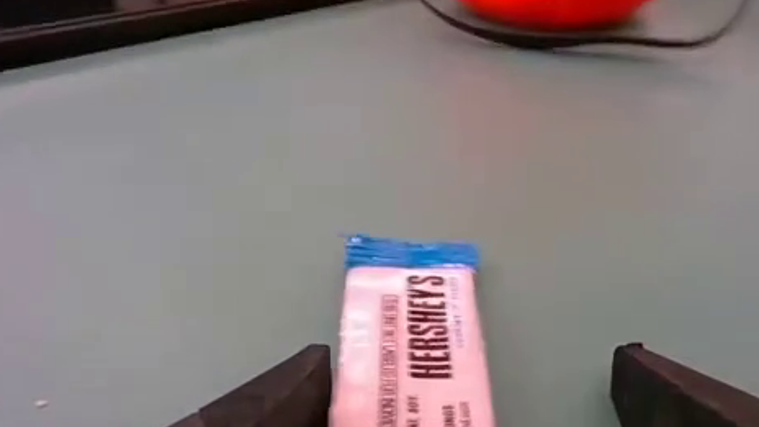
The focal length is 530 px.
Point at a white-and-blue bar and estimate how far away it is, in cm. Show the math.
Pixel: (419, 403)
Endpoints: (334, 400), (491, 400)
Apparent size = 491 − 334 = 157 px
Real size ≈ 2.8 cm
Depth = focal length × real size ÷ apparent size = 530 × 2.8 ÷ 157 = 9.5 cm
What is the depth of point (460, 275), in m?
0.12
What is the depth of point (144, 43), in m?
0.27
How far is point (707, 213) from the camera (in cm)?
15.6
